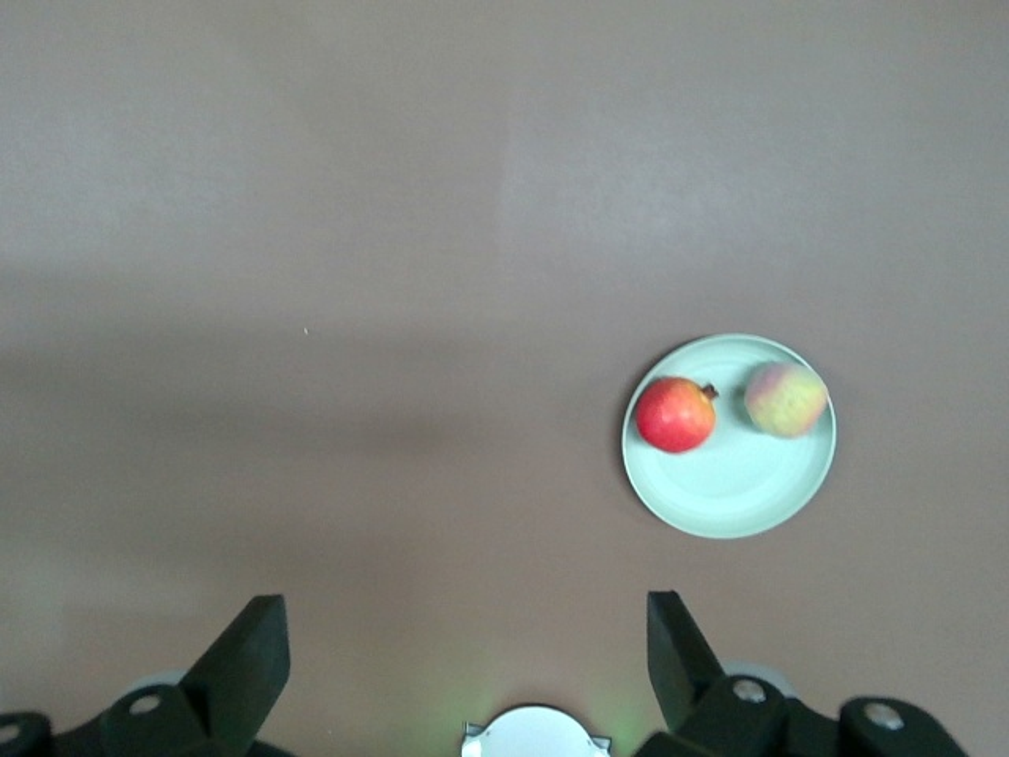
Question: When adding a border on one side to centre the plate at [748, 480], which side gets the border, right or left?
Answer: right

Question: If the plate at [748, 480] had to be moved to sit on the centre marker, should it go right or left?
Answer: left

